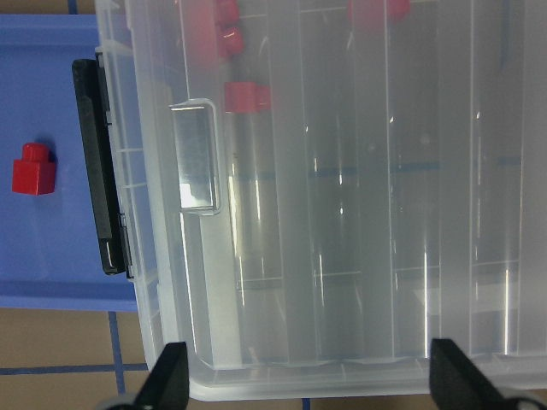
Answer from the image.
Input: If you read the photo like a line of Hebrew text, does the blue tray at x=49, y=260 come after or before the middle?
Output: After
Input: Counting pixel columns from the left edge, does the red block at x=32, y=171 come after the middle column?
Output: No
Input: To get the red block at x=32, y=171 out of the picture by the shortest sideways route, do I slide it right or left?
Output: Left
